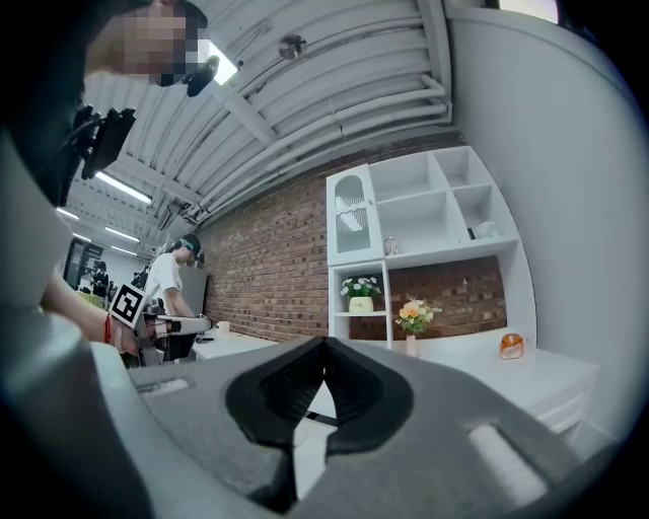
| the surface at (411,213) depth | 85.9 cm |
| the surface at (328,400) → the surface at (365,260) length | 59.5 cm |
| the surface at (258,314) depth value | 137.7 cm |
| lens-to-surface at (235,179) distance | 179.6 cm |
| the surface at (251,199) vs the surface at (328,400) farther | the surface at (251,199) |
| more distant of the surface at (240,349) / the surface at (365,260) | the surface at (240,349) |
